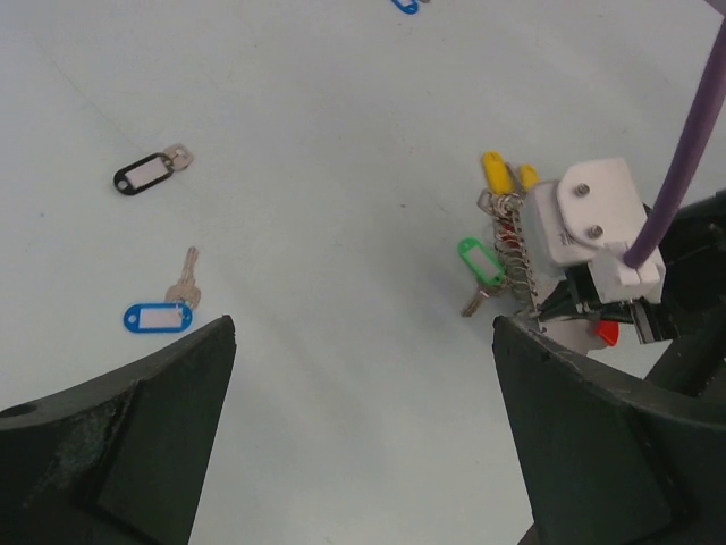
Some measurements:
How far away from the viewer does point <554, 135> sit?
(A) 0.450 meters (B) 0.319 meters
A

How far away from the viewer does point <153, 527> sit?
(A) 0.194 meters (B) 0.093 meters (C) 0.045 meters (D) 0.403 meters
B

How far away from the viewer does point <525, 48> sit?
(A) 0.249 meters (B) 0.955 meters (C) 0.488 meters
C

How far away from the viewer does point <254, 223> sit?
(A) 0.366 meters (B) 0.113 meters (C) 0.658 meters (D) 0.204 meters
A

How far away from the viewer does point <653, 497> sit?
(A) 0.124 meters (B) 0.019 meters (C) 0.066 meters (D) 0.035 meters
C

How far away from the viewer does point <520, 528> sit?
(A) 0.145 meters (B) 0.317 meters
B

